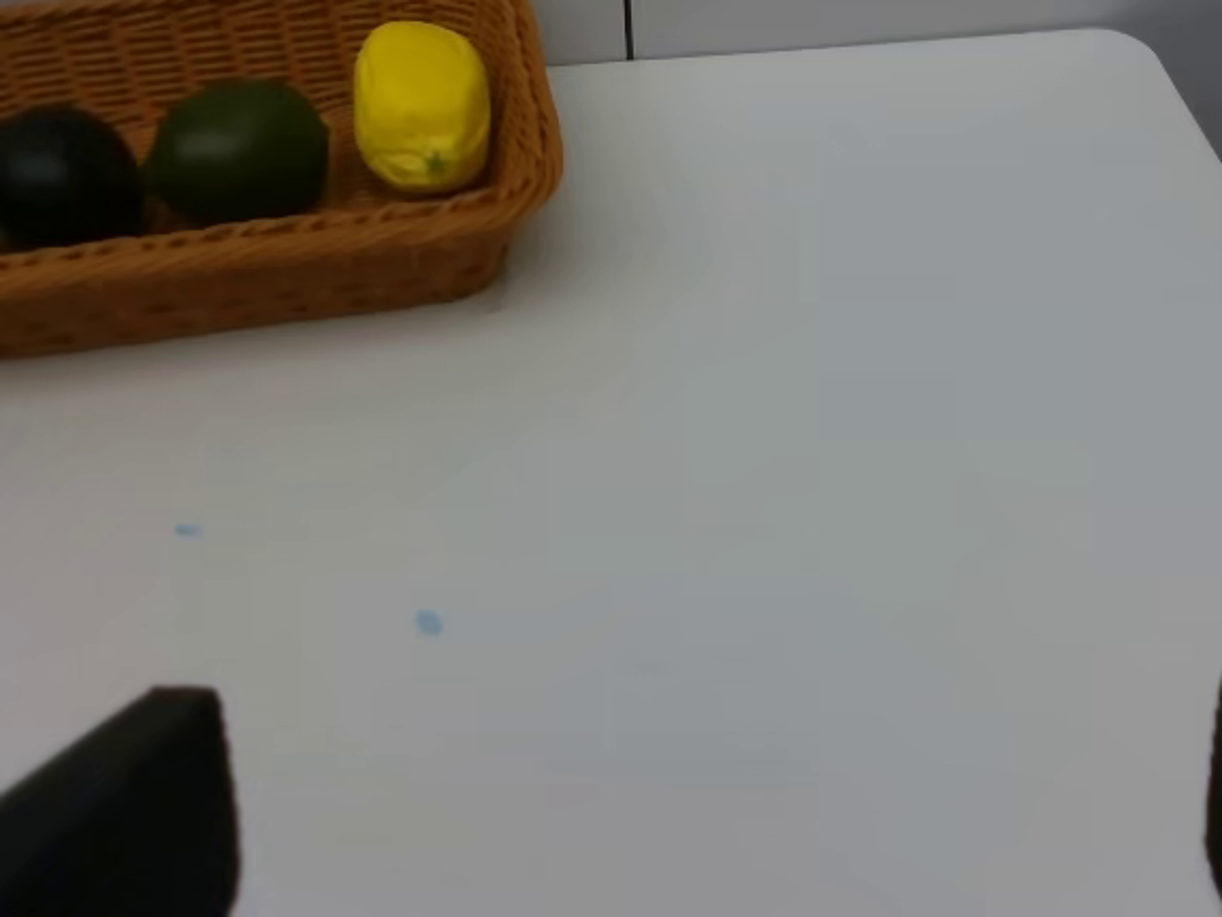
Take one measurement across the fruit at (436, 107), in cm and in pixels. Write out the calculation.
True span: about 5.6 cm
Edges: (355, 107), (489, 107)
Span in the image = 489 - 355 = 134 px
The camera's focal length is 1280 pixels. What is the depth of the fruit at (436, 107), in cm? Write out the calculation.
Distance = focal length * true span / span in the image = 1280 * 5.6 / 134 = 53.5 cm
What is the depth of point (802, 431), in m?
0.503
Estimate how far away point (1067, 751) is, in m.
0.410
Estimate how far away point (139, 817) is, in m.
0.100
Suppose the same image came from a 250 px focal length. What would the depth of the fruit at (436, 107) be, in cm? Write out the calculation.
Distance = focal length * true span / span in the image = 250 * 5.6 / 134 = 10.4 cm
